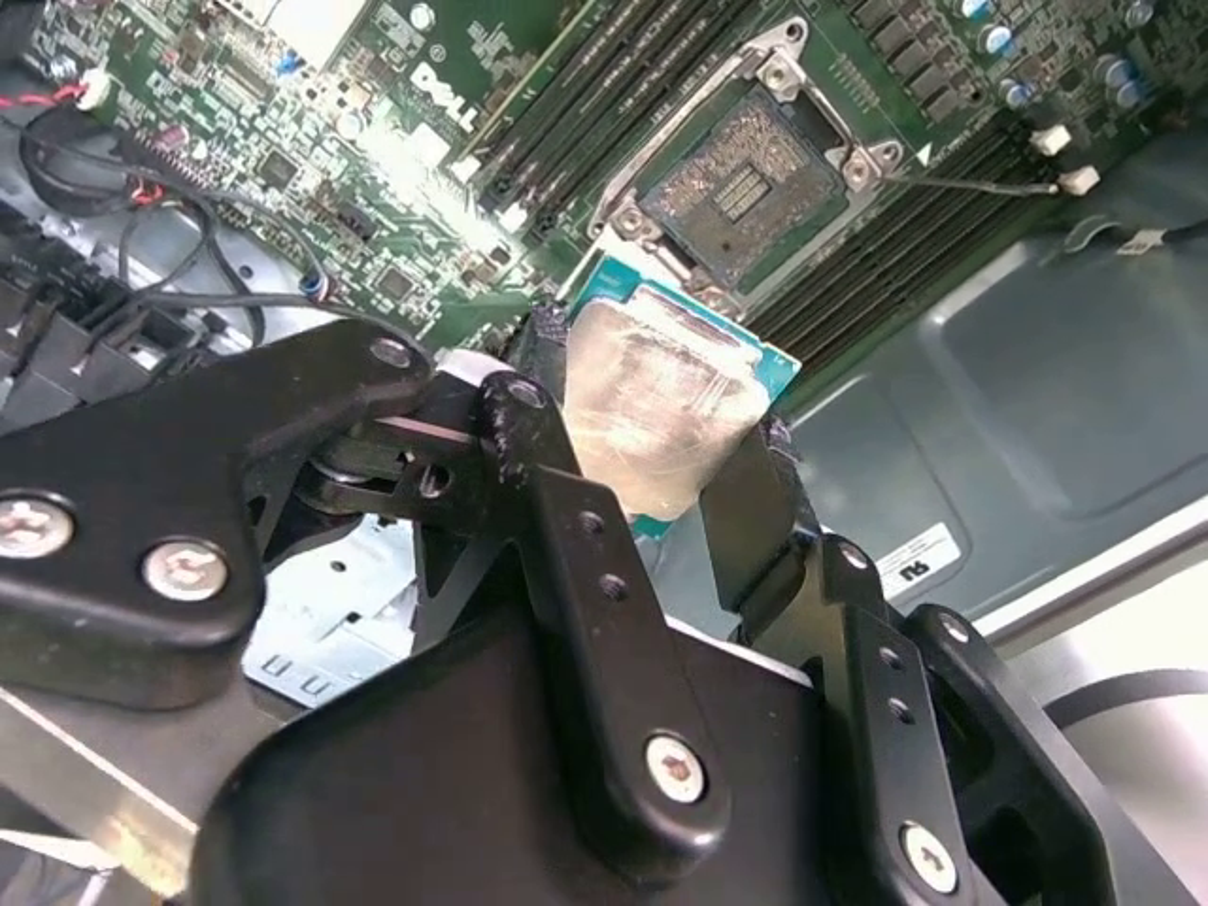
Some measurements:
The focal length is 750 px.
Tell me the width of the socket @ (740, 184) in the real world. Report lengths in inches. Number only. 2.6
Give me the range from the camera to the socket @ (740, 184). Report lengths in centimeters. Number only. 27.5
